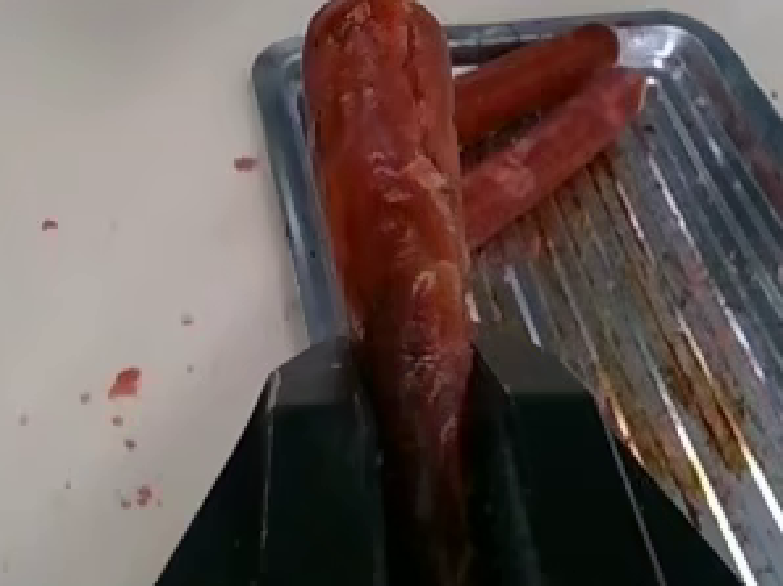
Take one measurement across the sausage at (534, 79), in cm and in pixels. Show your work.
Physical size ~ 1.7 cm
Endpoints: (519, 47), (548, 109)
Size in pixels = sqrt((548 - 519)**2 + (109 - 47)**2) = 68 px
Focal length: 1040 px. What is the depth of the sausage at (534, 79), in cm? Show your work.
Distance = focal length * physical size / size in pixels = 1040 * 1.7 / 68 = 26.0 cm
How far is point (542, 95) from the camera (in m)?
0.257
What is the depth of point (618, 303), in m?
0.232
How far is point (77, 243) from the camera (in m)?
0.236
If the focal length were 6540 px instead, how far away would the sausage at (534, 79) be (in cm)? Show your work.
Distance = focal length * physical size / size in pixels = 6540 * 1.7 / 68 = 163.5 cm
